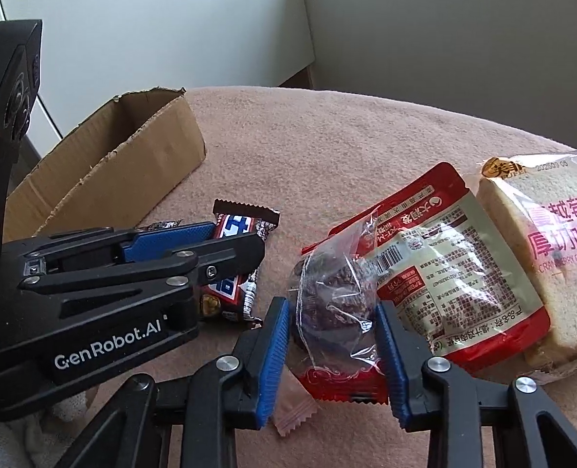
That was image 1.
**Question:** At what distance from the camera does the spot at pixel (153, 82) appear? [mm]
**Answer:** 394 millimeters

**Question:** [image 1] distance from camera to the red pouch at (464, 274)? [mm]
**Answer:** 114 millimeters

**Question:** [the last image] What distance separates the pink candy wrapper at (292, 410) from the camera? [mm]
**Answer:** 107 millimeters

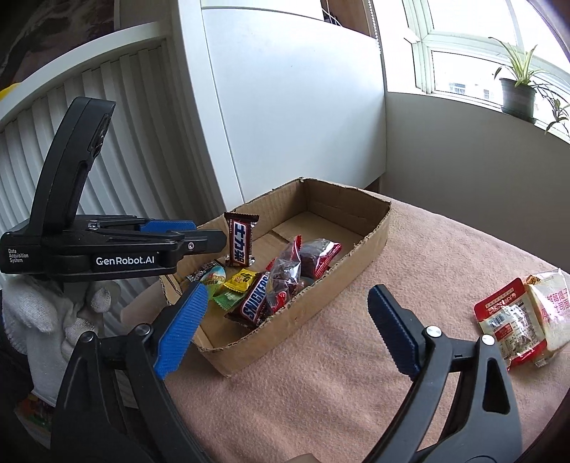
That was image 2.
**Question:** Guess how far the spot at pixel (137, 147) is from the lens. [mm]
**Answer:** 315 millimeters

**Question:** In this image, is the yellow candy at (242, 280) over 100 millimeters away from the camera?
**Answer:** yes

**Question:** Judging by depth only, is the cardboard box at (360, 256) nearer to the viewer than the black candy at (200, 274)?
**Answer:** yes

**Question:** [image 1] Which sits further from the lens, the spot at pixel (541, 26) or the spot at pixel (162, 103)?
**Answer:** the spot at pixel (541, 26)

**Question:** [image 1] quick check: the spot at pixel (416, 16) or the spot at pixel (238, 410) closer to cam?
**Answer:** the spot at pixel (238, 410)

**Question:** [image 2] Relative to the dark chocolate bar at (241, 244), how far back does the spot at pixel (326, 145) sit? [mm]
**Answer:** 234 millimeters

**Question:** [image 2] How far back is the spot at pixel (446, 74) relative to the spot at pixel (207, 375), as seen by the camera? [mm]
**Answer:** 677 millimeters

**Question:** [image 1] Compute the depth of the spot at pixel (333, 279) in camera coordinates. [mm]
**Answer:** 115 millimeters

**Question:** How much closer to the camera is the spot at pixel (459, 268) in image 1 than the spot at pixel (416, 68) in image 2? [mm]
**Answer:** 789 millimeters

